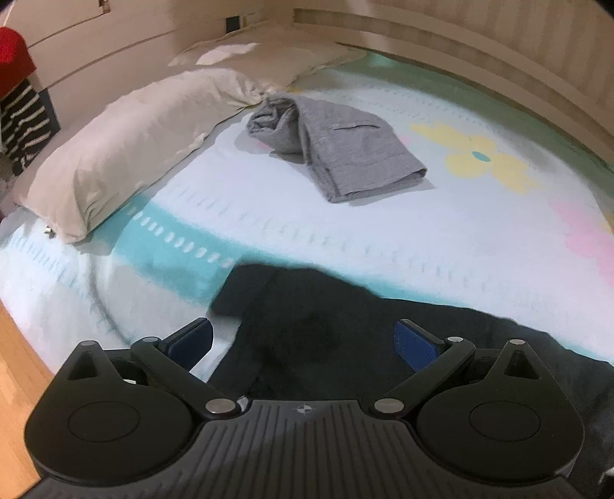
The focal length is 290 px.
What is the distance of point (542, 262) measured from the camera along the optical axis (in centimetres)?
36.1

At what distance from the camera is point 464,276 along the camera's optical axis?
0.333 m

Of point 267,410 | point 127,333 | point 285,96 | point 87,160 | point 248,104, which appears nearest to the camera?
point 267,410

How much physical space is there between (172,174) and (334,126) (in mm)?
268

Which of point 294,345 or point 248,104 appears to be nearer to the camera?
point 294,345

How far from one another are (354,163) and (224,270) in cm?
23.3

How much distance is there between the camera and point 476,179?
18.87 inches

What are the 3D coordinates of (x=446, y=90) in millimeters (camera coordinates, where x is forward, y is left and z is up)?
(796, -495, 593)

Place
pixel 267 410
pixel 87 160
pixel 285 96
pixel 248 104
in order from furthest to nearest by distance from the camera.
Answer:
pixel 248 104 → pixel 285 96 → pixel 87 160 → pixel 267 410

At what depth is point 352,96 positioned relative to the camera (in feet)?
2.152

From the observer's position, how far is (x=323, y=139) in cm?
37.4

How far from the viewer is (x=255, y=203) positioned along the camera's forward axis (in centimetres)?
38.5

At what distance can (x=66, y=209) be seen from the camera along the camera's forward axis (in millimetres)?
265

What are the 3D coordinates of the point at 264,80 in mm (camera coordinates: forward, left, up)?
(607, 106, 442)

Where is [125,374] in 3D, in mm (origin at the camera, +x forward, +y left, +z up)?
(80, 64, -41)

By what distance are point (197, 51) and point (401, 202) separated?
733mm

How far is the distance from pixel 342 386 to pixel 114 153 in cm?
40.7

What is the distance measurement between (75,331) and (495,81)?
1.396m

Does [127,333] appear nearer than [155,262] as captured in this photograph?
Yes

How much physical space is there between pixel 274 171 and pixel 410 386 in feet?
1.357

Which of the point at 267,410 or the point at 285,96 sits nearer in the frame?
the point at 267,410

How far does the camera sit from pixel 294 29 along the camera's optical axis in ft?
2.841

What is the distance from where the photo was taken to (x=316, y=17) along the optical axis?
88.6cm
